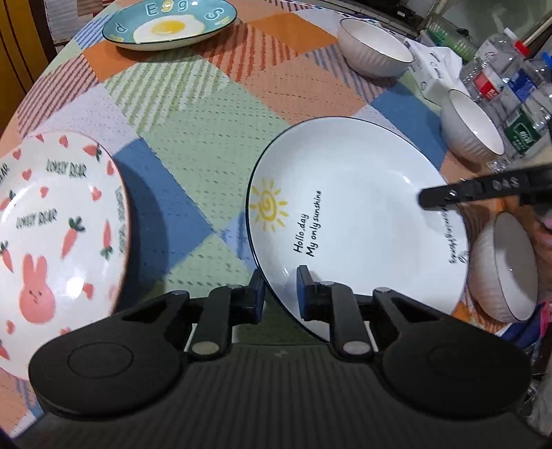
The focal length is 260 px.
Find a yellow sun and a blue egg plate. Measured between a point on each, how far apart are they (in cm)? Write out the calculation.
Yellow sun: at (267, 206), depth ≈ 17.3 cm
Blue egg plate: at (165, 24), depth ≈ 28.2 cm
Offset in the image plane ≈ 32.5 cm
Depth offset = 28.2 - 17.3 = 10.9 cm
Total distance = √(offset in the image plane² + depth offset²) = √(32.5² + 10.9²) = 34.3 cm
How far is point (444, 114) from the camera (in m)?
0.276
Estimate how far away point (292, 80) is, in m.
0.281
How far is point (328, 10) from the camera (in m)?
0.439
